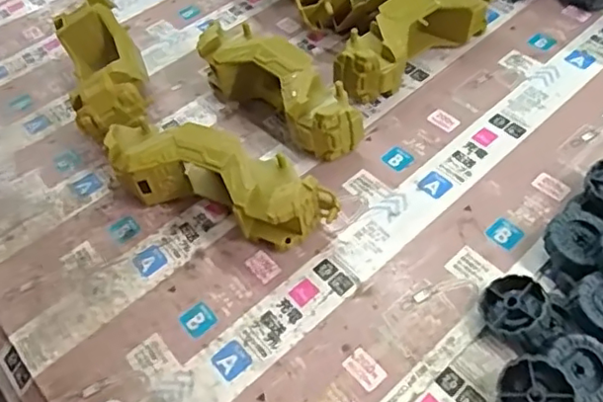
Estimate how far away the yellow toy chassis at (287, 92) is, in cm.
47.6
